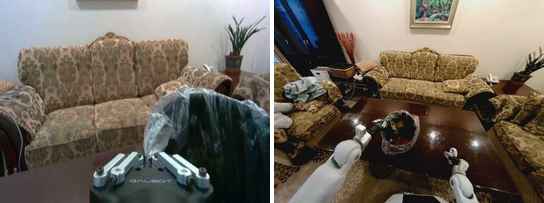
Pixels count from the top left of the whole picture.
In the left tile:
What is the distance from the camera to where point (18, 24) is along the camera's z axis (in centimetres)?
175.8

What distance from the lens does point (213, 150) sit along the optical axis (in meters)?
0.27

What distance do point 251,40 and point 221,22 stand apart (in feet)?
2.29

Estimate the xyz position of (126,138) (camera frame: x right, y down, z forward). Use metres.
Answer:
(-0.073, 0.238, 1.324)

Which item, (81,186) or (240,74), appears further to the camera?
(240,74)

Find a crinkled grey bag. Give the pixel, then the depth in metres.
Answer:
(166,119), 0.259 metres

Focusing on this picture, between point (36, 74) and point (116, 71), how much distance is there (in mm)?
855

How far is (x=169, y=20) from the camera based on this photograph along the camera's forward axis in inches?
87.29

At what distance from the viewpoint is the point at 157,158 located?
0.20 metres

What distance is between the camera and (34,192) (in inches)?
28.15

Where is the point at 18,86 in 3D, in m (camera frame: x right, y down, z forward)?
(-1.175, -0.114, 1.552)

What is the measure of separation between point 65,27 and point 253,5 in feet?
9.87

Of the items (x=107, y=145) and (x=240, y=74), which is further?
(x=240, y=74)

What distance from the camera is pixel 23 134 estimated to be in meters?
1.18

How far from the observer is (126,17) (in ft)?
6.74

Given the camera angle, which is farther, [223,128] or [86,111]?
[86,111]

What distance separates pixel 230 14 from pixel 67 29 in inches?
99.43

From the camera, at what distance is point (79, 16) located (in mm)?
1908
